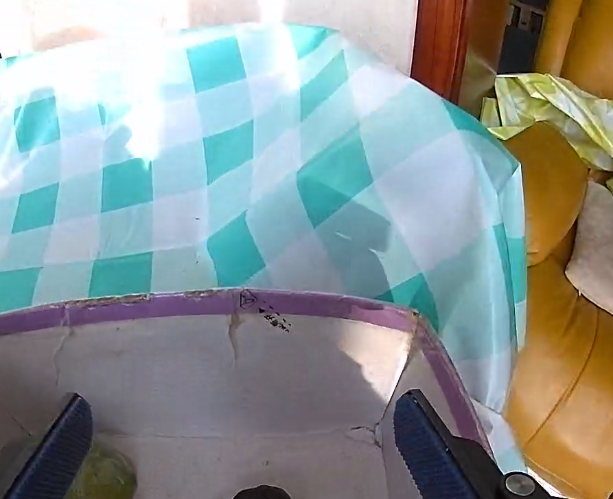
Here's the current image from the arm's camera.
Can you tell if the spot at pixel (294, 392) is closer to the camera than the spot at pixel (489, 211)?
=> no
how far is the spot at pixel (489, 211) from the spot at pixel (294, 392) in real life
(in cm)
=> The straight-line distance between the spot at pixel (294, 392) and the spot at pixel (489, 211) is 13.8 cm.
Please identify which of the spot at pixel (375, 422) and the spot at pixel (511, 350) is nearest the camera.
=> Weighing the spot at pixel (375, 422) against the spot at pixel (511, 350) for camera distance, the nearer is the spot at pixel (511, 350).
Is the spot at pixel (255, 494) or the spot at pixel (17, 317) the nearer one?
=> Out of the spot at pixel (255, 494) and the spot at pixel (17, 317), closest to the camera is the spot at pixel (17, 317).
